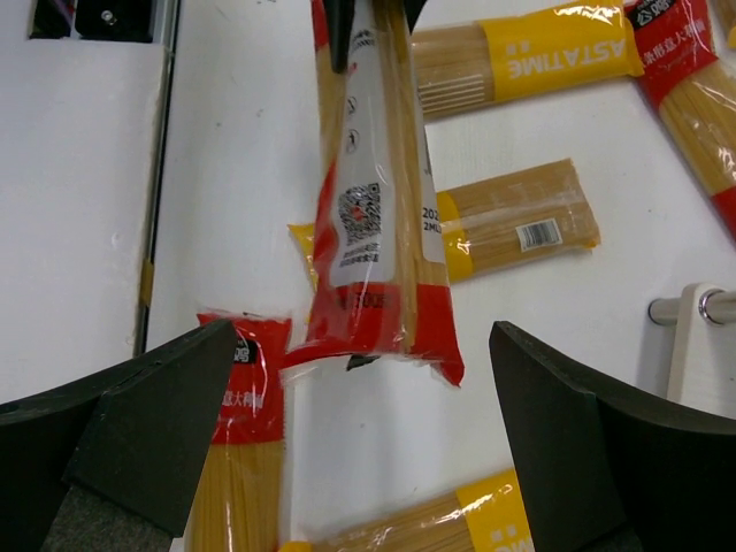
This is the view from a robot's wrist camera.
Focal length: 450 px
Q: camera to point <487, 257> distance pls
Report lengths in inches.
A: 15.8 in
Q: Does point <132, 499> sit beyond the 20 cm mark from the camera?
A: no
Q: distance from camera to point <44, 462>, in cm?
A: 6.6 cm
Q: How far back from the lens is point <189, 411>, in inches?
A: 4.5 in
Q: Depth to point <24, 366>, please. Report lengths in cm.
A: 39.3 cm
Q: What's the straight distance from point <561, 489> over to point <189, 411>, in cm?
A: 9.0 cm
